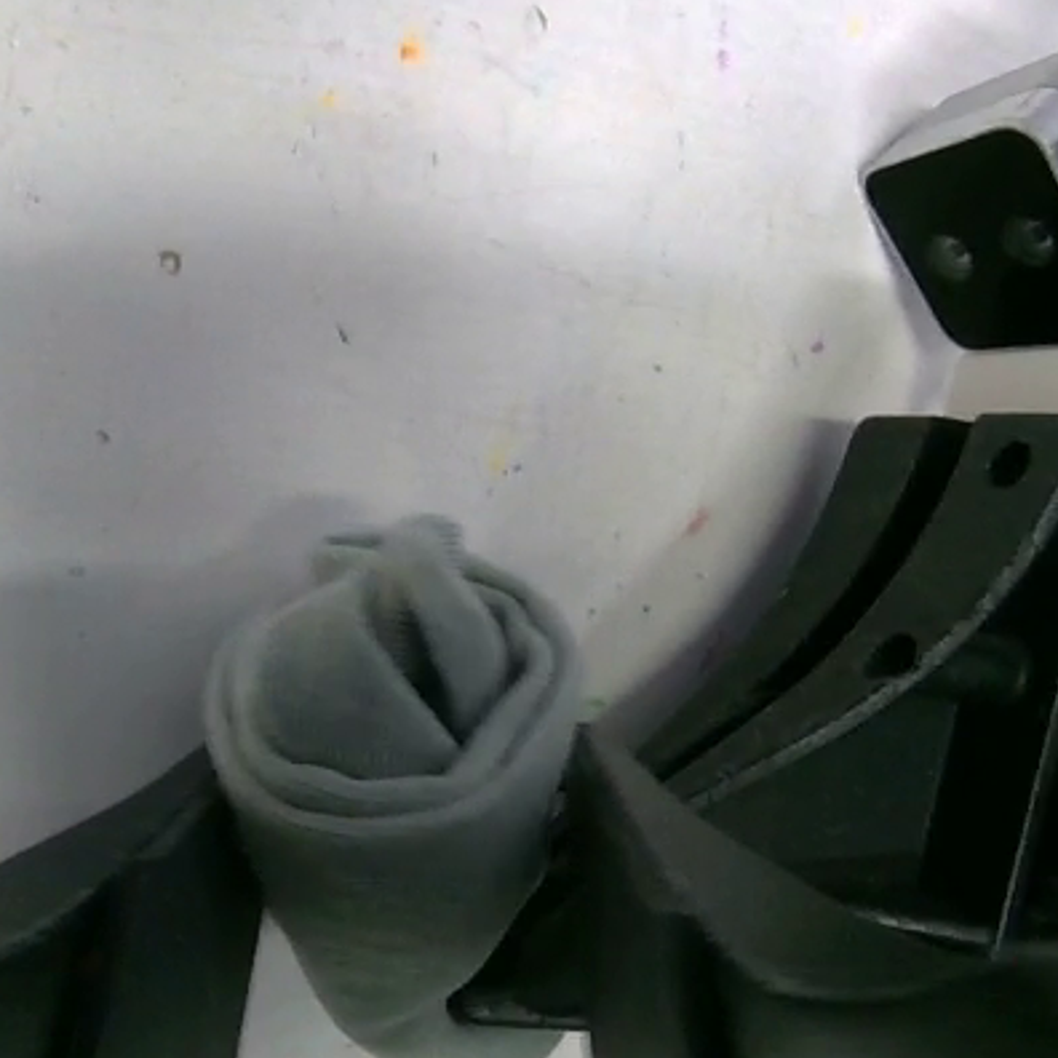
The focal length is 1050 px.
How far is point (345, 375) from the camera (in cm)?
14.5
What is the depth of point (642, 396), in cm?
17.5
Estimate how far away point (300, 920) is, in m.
0.131
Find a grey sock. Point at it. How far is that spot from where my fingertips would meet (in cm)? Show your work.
Where the fingertips would meet: at (416, 740), depth ≈ 14.9 cm
Grey sock: at (394, 714), depth ≈ 12.6 cm
Forward = object depth - fingertip depth = 12.6 - 14.9 = -2.3 cm
Right of the fingertips ≈ -0.2 cm
Down from the fingertips ≈ -0.6 cm
Straight-line distance = sqrt(forward^2 + right^2 + down^2) = sqrt((-2.3)^2 + (-0.2)^2 + (-0.6)^2) = 2.4 cm
